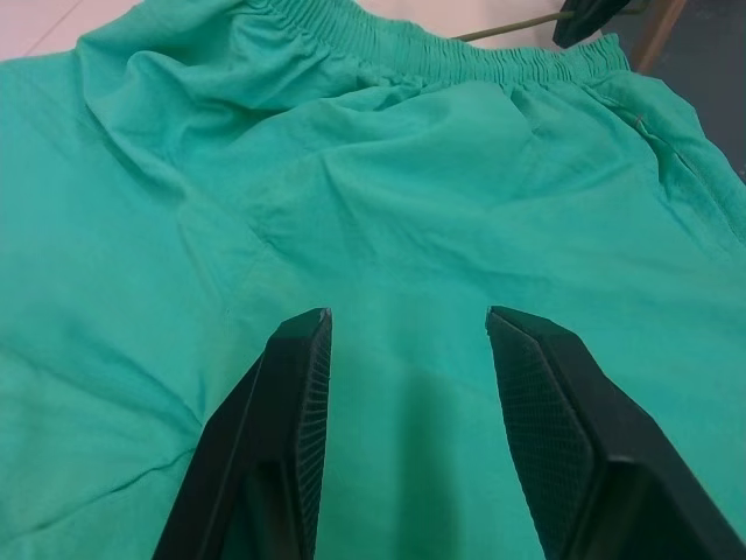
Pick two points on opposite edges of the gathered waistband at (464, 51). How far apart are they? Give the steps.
True size ~ 17.0 cm
Edge pixels: (300, 29), (613, 71)
Apparent size = sqrt((613 - 300)**2 + (71 - 29)**2) = 316 px
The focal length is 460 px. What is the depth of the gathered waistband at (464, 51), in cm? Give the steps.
Distance = focal length * true size / apparent size = 460 * 17.0 / 316 = 24.7 cm
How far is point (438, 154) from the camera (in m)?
0.191
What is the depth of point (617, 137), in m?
0.227
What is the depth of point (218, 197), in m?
0.183
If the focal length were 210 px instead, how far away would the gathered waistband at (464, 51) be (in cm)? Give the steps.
Distance = focal length * true size / apparent size = 210 * 17.0 / 316 = 11.3 cm
